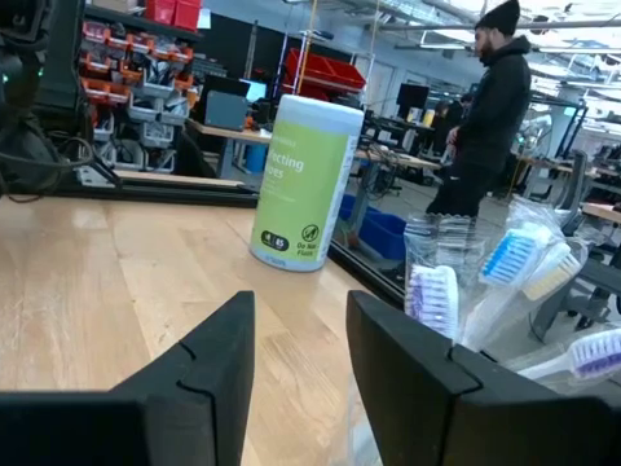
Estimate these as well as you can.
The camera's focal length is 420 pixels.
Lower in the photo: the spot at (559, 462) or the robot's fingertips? the spot at (559, 462)
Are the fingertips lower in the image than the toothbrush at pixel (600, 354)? no
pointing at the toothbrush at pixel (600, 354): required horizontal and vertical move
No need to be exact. 12 centimeters right, 5 centimeters down
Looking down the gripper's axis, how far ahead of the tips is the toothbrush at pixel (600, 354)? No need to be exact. 4 centimeters
